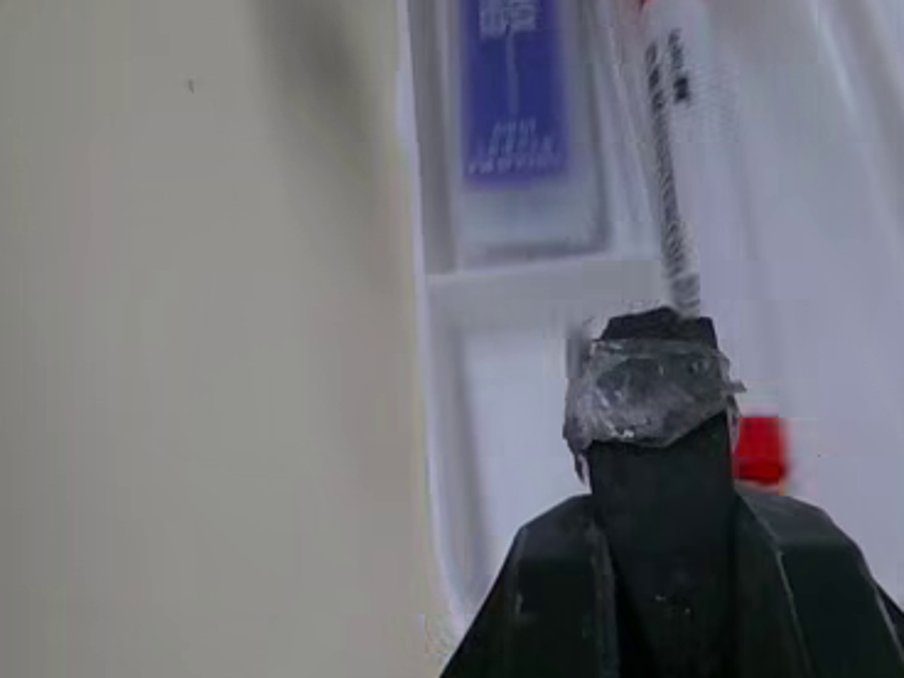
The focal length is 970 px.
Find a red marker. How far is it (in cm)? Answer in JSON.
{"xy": [706, 234], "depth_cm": 16.0}
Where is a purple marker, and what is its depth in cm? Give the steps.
Position in the image: (519, 111)
Opposite edges: (445, 46), (583, 37)
Size in pixels = √((583 - 445)² + (46 - 37)²) = 138 px
Actual size ≈ 2.5 cm
Depth = focal length × actual size / size in pixels = 970 × 2.5 / 138 = 17.6 cm
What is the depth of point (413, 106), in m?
0.188
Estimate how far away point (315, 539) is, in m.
0.153
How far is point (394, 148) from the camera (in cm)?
18.5
